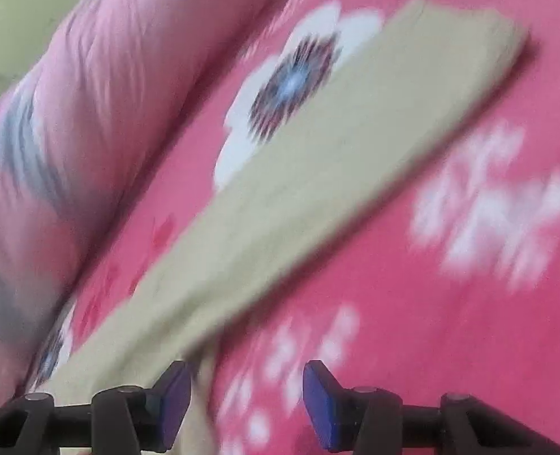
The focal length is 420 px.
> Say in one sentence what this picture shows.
A long piece of beige cloth lies across a pink floral sheet, with the two dark tips of a gripper at the bottom edge.
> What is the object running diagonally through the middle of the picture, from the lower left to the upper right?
A long piece of beige cloth
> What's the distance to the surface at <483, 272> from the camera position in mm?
The camera is 157 mm from the surface at <483, 272>.
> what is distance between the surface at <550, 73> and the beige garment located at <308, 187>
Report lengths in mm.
They're about 169 mm apart.
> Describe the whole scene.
A pink sheet with white flowers fills most of the view, and a long beige cloth stretches diagonally over it. On the left is a soft, rounded pink shape with pale blue patches, possibly a pillow. Two dark gripper fingers reach in from the bottom.
